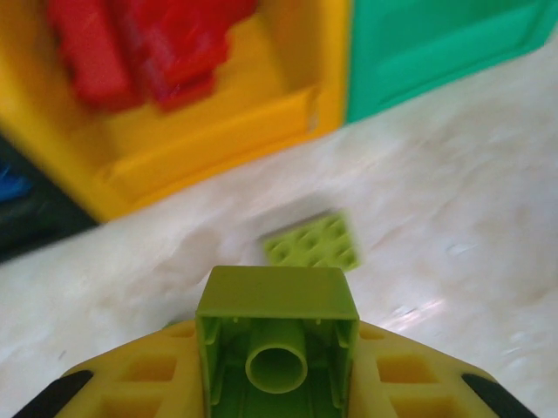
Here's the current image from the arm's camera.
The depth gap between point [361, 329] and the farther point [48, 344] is 9.9 centimetres.
